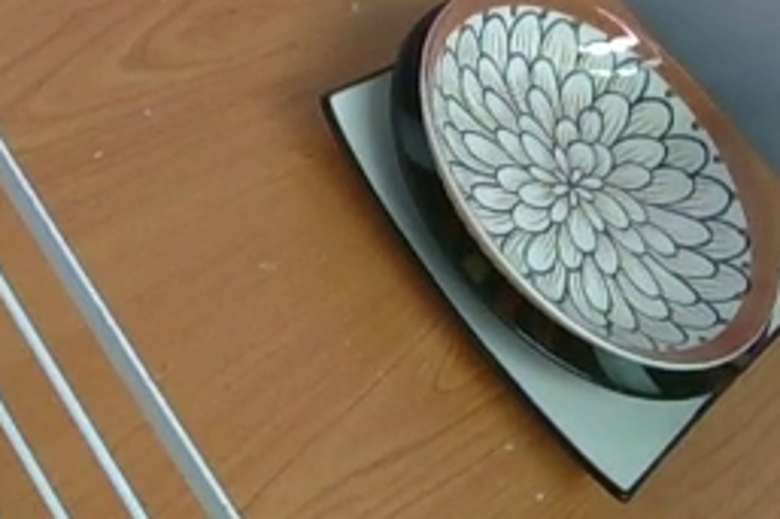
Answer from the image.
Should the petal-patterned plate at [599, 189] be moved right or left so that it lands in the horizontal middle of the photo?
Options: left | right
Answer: left
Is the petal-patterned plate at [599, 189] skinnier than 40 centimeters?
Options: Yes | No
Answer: Yes
